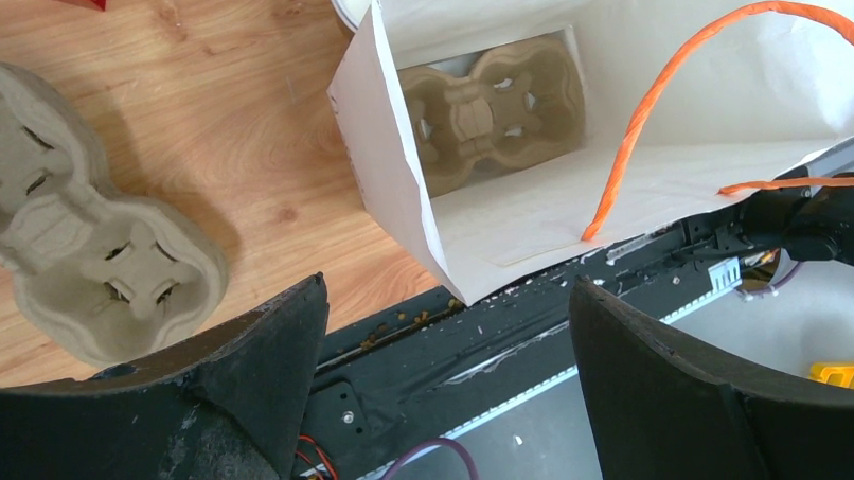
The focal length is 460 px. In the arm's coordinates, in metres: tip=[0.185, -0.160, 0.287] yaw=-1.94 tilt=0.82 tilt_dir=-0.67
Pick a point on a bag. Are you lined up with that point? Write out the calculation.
Bag: at (760, 104)
Spot straight below the gripper: (429, 269)
Offset right in the picture ≈ 0.195 m
Offset up in the picture ≈ 0.076 m
Picture right, in the arm's axes = (cos(yaw), sin(yaw)) = (cos(-1.94), sin(-1.94)) = (-0.361, -0.933)
Picture up, in the arm's axes = (-sin(yaw), cos(yaw)) = (0.933, -0.361)
Move = offset right × picture right + offset up × picture up = 0.195 × (-0.361, -0.933) + 0.076 × (0.933, -0.361) = (0.001, -0.209) m
Goal = tip + move = (0.185, -0.160) + (0.001, -0.209) = (0.186, -0.369) m
Distance to move = √(0.001² + (-0.209)²) = 0.209 m
Lined up (within 0.02 m)? 0.209 ≥ 0.02, so no
